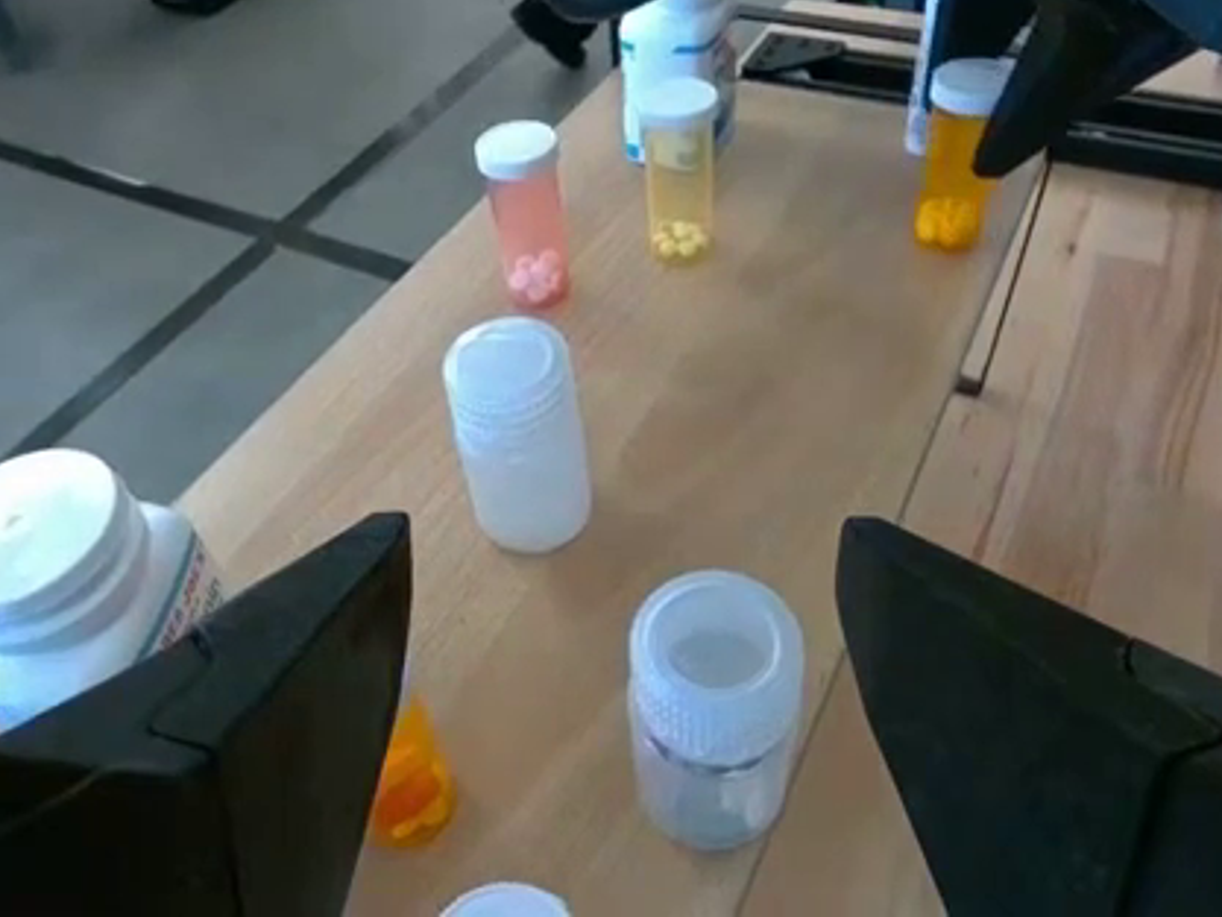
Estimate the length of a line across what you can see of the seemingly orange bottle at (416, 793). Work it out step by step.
Actual size ≈ 2.6 cm
Edge pixels: (404, 843), (433, 727)
Size in the image = √((433 - 404)² + (843 - 727)²) = 120 px
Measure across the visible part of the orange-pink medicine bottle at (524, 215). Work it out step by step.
Actual size ≈ 2.4 cm
Edge pixels: (493, 218), (563, 212)
Size in the image = √((563 - 493)² + (218 - 212)²) = 70 px
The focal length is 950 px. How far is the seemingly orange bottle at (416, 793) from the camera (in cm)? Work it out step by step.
Depth = focal length × actual size / size in the image = 950 × 2.6 / 120 = 20.6 cm
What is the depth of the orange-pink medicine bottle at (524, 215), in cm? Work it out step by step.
Depth = focal length × actual size / size in the image = 950 × 2.4 / 70 = 32.6 cm
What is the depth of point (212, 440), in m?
1.731
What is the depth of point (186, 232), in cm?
224.9
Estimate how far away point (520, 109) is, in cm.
247.6
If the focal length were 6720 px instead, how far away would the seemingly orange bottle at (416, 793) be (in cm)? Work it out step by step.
Depth = focal length × actual size / size in the image = 6720 × 2.6 / 120 = 145.6 cm
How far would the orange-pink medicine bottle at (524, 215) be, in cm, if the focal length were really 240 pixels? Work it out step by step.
Depth = focal length × actual size / size in the image = 240 × 2.4 / 70 = 8.2 cm
